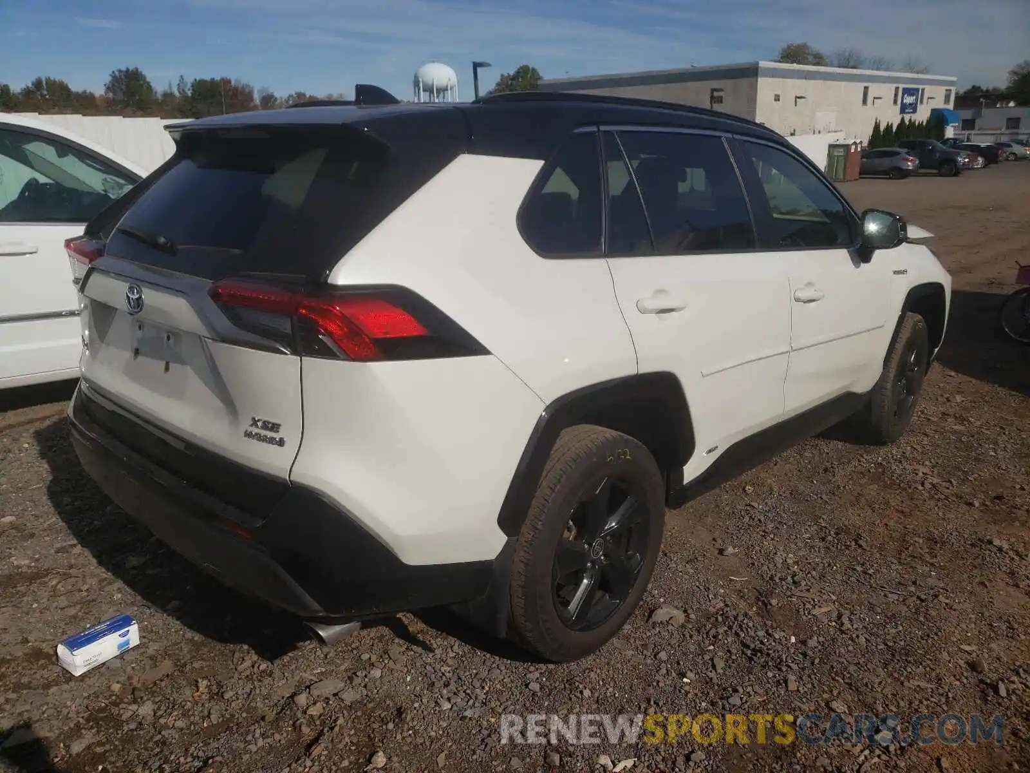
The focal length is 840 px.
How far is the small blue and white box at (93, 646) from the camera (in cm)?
282.4
